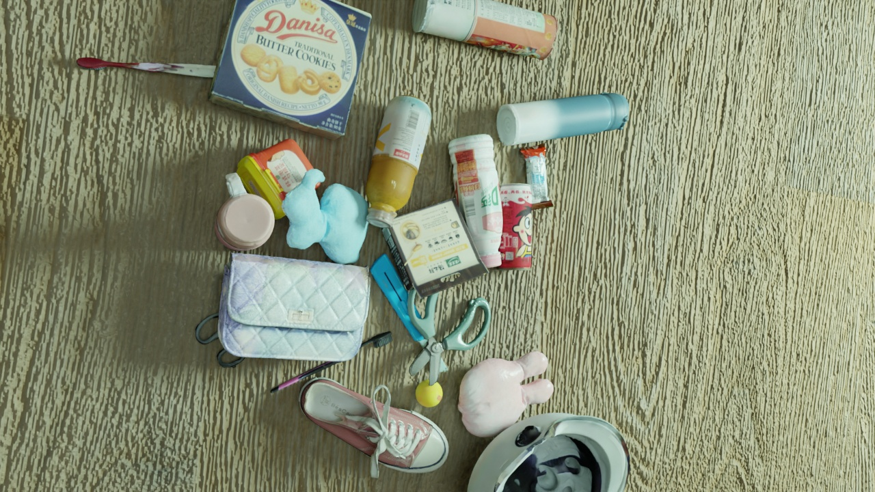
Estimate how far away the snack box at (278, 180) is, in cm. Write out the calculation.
Opposite edges: (236, 169), (285, 214)
Actual size across the view ≈ 8.9 cm
Size in the image = sqrt((285 - 236)^2 + (214 - 169)^2) = 67 px
Focal length ≈ 630 px
Distance = focal length * actual size / size in the image = 630 * 8.9 / 67 = 83.7 cm
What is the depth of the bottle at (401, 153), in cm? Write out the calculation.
Opposite edges: (412, 97), (377, 227)
Actual size across the view ≈ 19.1 cm
Size in the image = sqrt((412 - 377)^2 + (227 - 97)^2) = 135 px
Distance = focal length * actual size / size in the image = 630 * 19.1 / 135 = 89.1 cm
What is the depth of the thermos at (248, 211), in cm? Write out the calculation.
Opposite edges: (237, 173), (237, 251)
Actual size across the view ≈ 9.5 cm
Size in the image = 251 - 173 = 78 px
Distance = focal length * actual size / size in the image = 630 * 9.5 / 78 = 76.7 cm
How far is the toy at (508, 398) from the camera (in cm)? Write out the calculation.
Opposite edges: (460, 415), (548, 358)
Actual size across the view ≈ 16.0 cm
Size in the image = sqrt((548 - 460)^2 + (415 - 358)^2) = 105 px
Distance = focal length * actual size / size in the image = 630 * 16.0 / 105 = 96.0 cm
